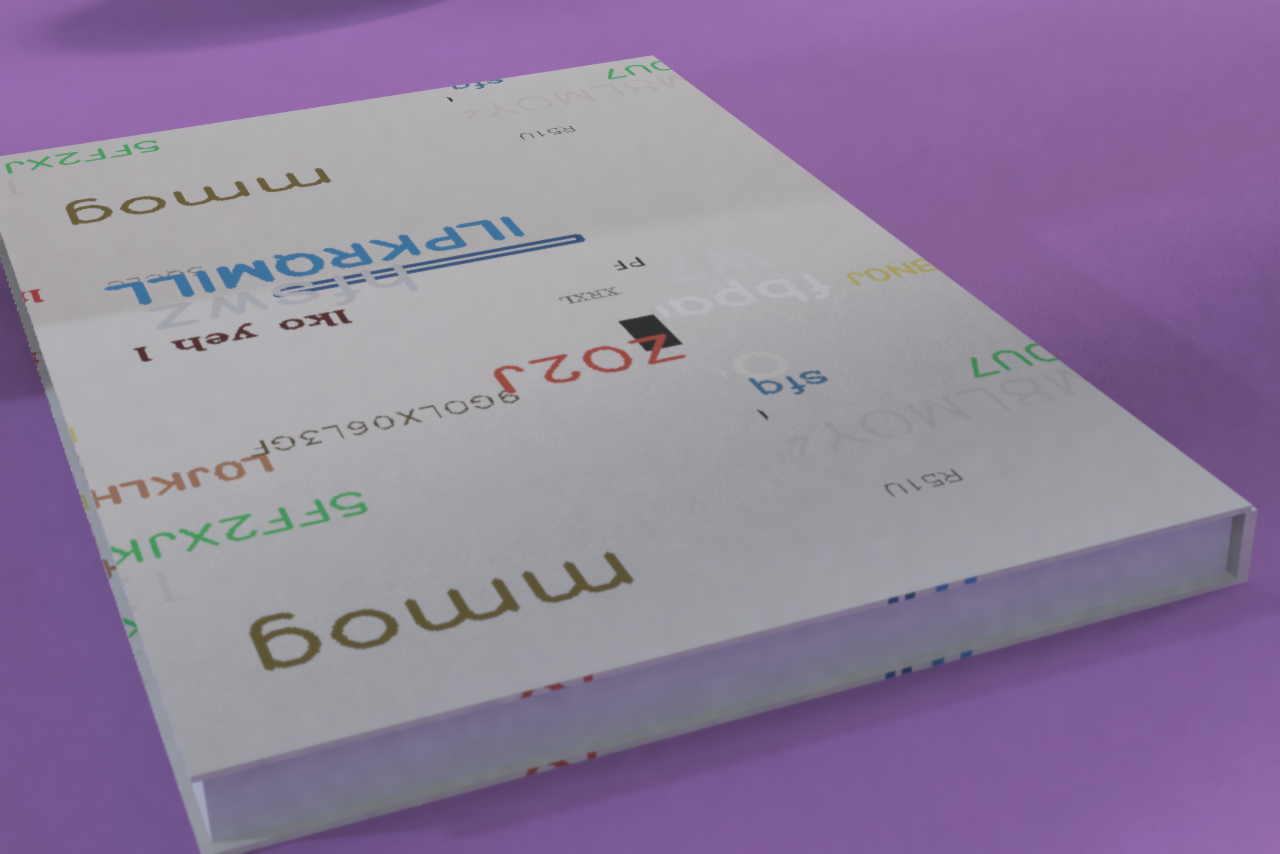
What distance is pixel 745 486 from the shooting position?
300 mm

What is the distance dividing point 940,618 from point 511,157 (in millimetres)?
172

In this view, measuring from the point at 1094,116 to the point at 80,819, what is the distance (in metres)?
0.297

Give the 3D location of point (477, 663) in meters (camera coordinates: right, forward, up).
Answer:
(-0.021, 0.263, -0.030)

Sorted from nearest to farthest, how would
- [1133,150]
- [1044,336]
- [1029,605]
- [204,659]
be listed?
[204,659]
[1029,605]
[1044,336]
[1133,150]

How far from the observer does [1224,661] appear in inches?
11.07

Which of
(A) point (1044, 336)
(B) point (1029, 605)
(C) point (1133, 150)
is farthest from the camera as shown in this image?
(C) point (1133, 150)

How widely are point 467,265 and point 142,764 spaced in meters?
0.132

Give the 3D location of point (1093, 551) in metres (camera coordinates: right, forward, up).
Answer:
(0.062, 0.284, -0.017)

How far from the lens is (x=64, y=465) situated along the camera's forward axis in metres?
0.337

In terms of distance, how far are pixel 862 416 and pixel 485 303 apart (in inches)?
2.96

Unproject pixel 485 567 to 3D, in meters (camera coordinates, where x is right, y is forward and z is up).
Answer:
(-0.021, 0.282, -0.019)

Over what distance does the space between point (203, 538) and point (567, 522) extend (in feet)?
0.168

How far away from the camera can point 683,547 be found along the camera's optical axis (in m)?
0.286

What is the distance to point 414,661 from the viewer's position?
26.3 cm

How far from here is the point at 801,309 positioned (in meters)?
0.352

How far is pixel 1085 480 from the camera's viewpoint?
0.981 ft

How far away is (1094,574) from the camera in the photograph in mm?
289

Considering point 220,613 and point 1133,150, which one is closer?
point 220,613

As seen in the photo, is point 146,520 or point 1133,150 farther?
point 1133,150

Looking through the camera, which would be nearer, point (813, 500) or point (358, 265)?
point (813, 500)

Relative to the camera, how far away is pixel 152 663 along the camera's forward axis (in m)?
0.264
